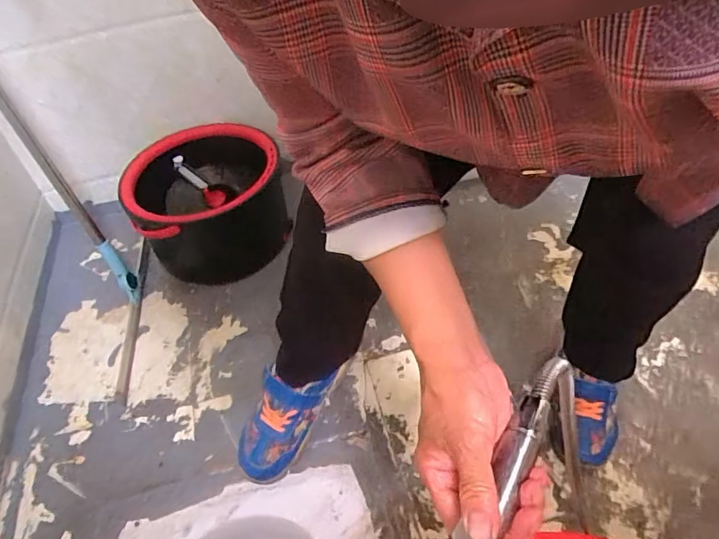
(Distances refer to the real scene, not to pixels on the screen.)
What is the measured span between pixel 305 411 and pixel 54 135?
741mm

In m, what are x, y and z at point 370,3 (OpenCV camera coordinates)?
(0.004, -0.106, 0.192)

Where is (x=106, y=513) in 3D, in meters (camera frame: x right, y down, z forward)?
(-0.371, 0.357, 0.668)

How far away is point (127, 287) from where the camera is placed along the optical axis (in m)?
0.867

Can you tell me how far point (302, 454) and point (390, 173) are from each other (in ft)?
1.650

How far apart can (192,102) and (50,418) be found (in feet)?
2.055

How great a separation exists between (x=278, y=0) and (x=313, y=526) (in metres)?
0.647

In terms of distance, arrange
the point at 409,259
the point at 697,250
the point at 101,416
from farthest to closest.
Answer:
the point at 101,416 > the point at 697,250 > the point at 409,259

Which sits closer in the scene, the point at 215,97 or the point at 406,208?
the point at 406,208

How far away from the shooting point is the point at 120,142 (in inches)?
35.79

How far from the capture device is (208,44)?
0.858 m

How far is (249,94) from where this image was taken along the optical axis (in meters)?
0.901

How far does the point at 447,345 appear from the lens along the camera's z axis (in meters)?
0.330

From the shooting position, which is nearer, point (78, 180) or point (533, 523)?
point (533, 523)

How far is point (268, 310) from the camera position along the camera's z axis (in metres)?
0.875

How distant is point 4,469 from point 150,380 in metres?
0.244

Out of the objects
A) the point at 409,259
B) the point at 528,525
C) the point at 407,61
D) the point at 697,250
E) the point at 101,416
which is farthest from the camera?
the point at 101,416

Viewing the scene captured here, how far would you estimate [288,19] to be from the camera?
227 mm

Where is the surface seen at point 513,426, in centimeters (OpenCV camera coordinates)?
(10.4, 10.7, 33.8)

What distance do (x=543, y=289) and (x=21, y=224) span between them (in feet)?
3.655

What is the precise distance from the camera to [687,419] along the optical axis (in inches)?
35.95

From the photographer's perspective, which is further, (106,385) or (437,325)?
(106,385)

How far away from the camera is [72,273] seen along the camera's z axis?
3.335ft
